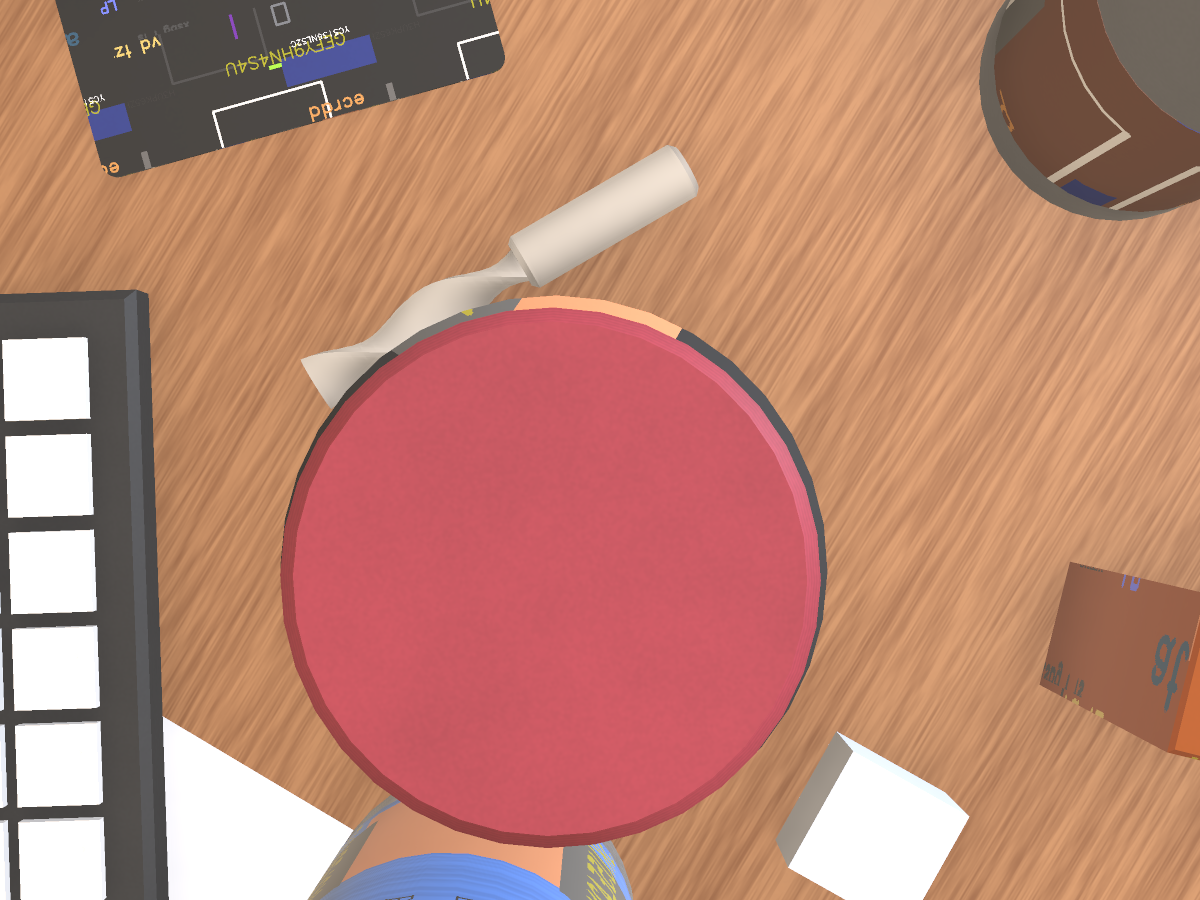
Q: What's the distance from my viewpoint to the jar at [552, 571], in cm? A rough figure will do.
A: The camera is 24 cm from the jar at [552, 571].
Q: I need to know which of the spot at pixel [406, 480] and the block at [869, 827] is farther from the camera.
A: That's the block at [869, 827].
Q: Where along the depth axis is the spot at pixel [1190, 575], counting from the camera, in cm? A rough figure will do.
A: Looks like 38 cm.
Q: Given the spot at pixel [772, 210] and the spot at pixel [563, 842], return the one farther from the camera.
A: That's the spot at pixel [772, 210].
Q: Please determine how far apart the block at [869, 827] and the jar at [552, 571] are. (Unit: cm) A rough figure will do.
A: I get 14 cm.
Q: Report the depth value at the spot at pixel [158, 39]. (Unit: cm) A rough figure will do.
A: About 38 cm from the camera.
